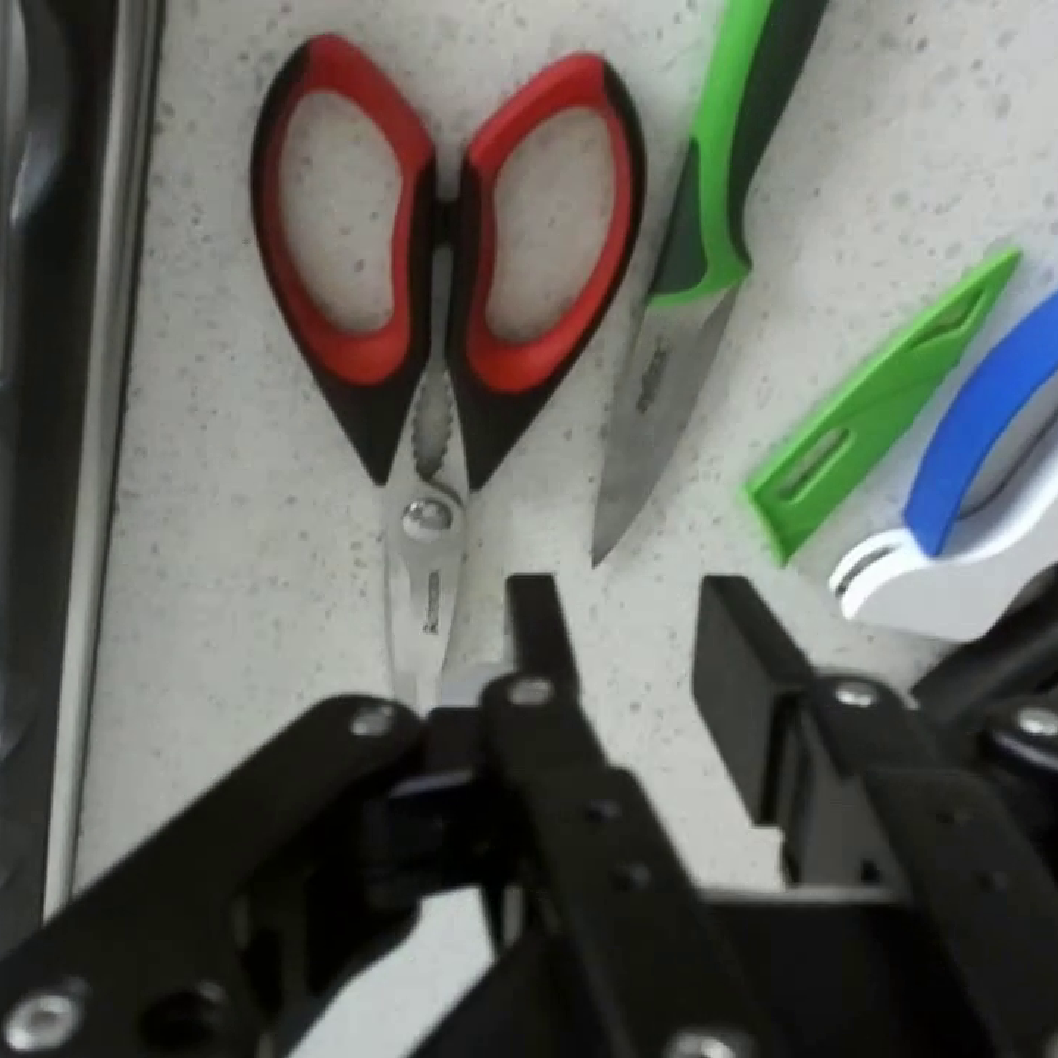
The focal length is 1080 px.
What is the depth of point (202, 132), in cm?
25.3
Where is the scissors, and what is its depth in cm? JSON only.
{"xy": [428, 450], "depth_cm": 29.8}
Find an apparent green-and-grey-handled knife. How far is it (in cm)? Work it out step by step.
Location: (650, 394)
Edges: (657, 266), (737, 289)
Size in pixels = sqrt((737 - 657)^2 + (289 - 266)^2) = 83 px
Actual size: about 2.1 cm
Depth = focal length * actual size / size in pixels = 1080 * 2.1 / 83 = 27.3 cm
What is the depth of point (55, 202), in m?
0.224
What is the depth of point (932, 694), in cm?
33.9
